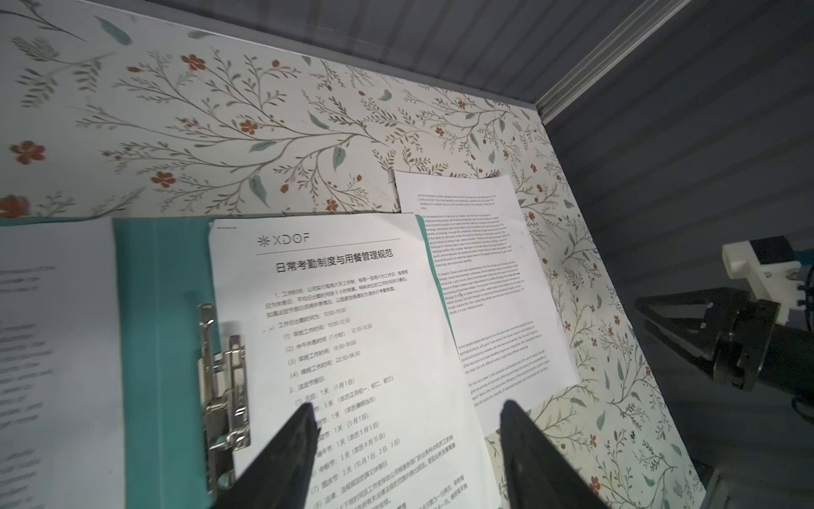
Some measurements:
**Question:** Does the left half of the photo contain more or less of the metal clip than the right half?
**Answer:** more

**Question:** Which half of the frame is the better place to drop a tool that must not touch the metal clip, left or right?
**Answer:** right

